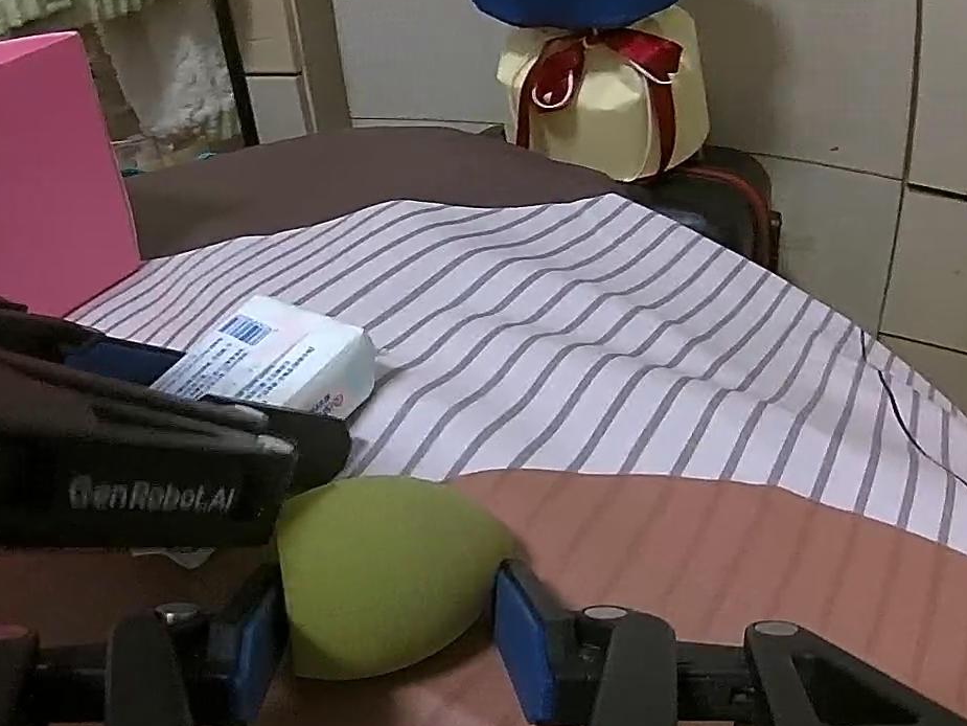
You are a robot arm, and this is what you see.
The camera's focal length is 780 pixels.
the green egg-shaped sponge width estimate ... 4.1 centimetres.
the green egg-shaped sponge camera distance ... 13.4 centimetres.
